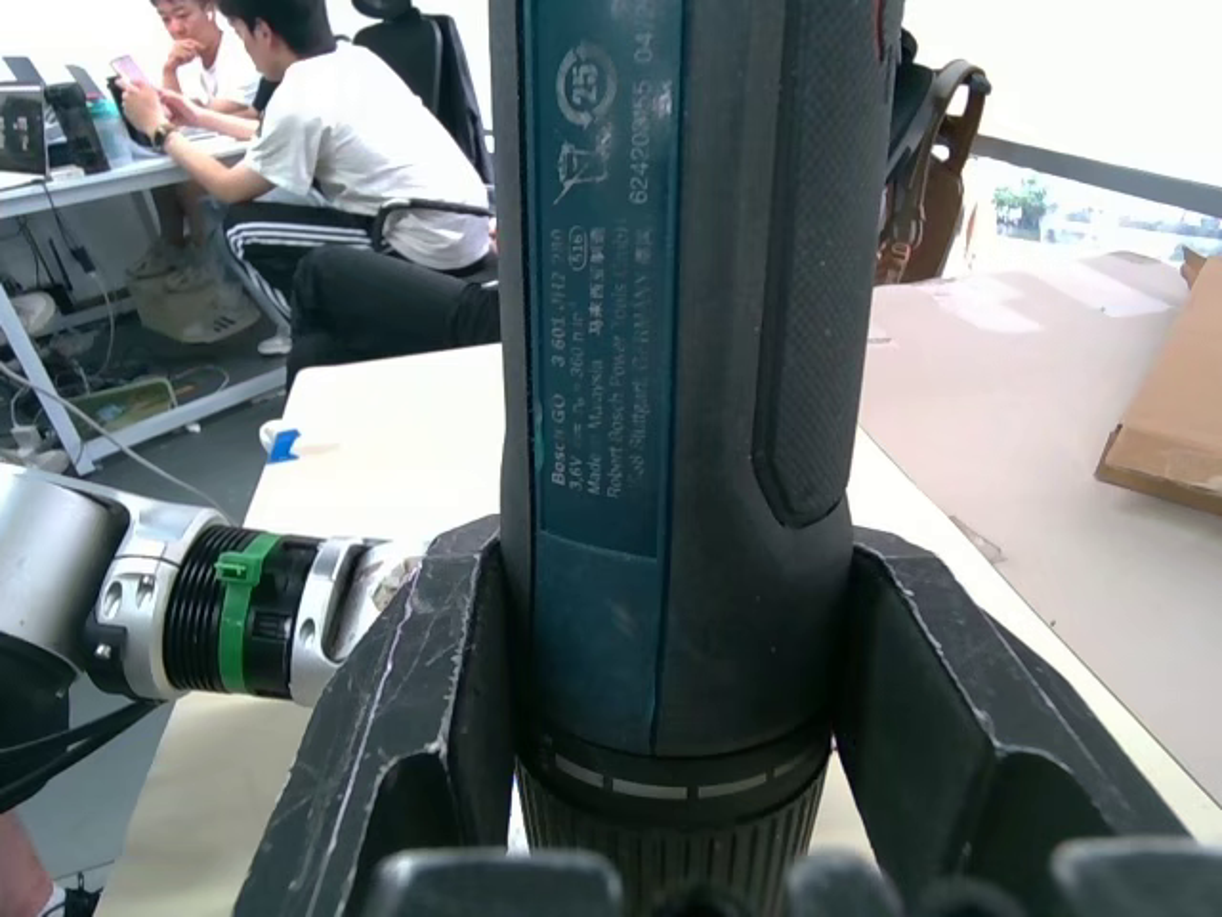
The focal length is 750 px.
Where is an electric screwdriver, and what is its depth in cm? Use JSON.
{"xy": [694, 148], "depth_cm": 5.8}
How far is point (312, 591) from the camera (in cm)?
24.3
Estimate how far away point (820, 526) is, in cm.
7.0
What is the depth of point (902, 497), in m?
0.43
